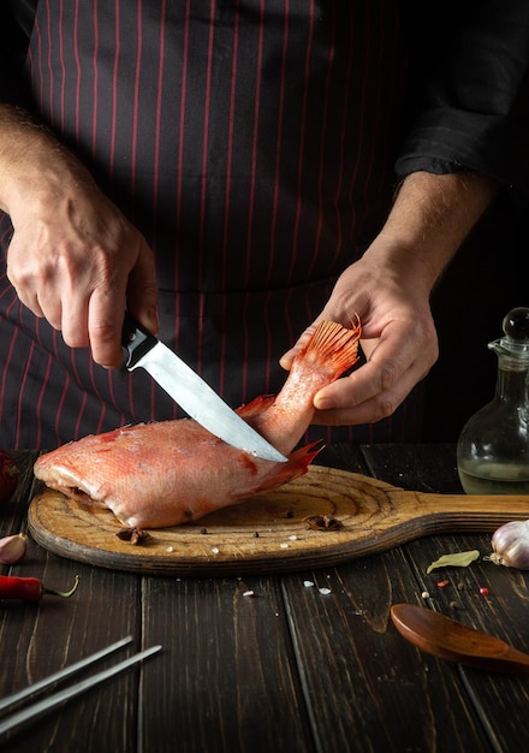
**Question:** In the real world, how wide is the knife (meters)?
**Answer:** 0.03 m

